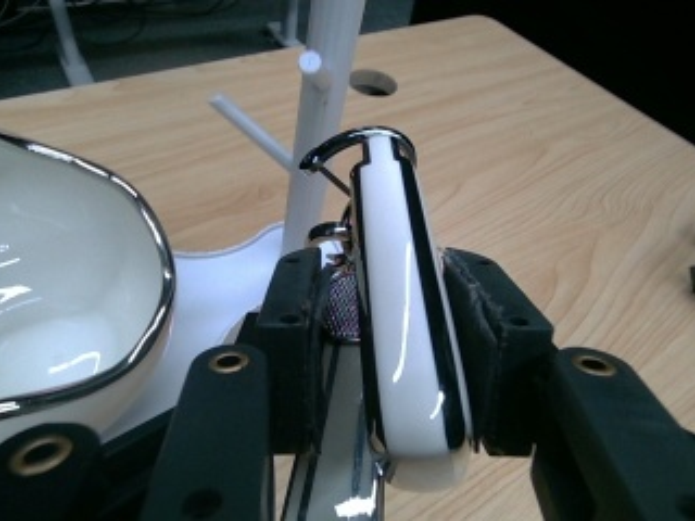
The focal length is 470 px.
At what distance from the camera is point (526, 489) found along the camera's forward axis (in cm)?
23.5

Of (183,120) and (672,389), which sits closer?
(672,389)

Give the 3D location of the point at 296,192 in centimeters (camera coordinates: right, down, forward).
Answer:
(-2.6, -3.5, 23.9)

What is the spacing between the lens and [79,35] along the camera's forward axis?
1.617 m

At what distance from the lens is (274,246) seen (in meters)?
0.291

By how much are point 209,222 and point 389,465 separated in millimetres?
265

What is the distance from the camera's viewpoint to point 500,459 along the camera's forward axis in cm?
24.3

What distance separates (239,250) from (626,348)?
0.821ft

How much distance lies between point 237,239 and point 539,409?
0.257 metres

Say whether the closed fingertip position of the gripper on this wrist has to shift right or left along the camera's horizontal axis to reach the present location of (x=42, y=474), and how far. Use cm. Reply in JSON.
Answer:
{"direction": "left", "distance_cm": 4.2}

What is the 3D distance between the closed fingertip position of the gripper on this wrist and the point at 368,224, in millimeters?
21

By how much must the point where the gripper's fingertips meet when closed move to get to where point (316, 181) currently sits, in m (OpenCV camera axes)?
(-0.023, -0.047, 0.119)

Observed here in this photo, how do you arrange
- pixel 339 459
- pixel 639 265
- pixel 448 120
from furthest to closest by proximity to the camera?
pixel 448 120 → pixel 639 265 → pixel 339 459

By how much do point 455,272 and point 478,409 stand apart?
28mm

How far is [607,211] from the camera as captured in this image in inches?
15.30

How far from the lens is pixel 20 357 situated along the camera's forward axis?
0.222 meters

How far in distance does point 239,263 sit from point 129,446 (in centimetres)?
22.1

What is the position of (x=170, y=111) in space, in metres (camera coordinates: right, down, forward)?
(-0.145, -0.121, 0.380)

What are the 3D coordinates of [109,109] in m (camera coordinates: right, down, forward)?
(-0.190, -0.121, 0.370)

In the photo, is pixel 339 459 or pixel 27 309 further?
pixel 27 309

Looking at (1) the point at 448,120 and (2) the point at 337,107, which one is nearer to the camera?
(2) the point at 337,107

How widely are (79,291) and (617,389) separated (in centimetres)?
24.3

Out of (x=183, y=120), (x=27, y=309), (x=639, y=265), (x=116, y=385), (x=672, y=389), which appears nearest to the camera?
(x=116, y=385)

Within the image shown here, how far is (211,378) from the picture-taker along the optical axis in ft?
0.215

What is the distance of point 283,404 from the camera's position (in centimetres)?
7.7

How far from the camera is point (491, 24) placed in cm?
59.1

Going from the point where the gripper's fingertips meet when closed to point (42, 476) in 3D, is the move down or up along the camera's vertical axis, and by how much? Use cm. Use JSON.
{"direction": "down", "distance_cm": 1.7}
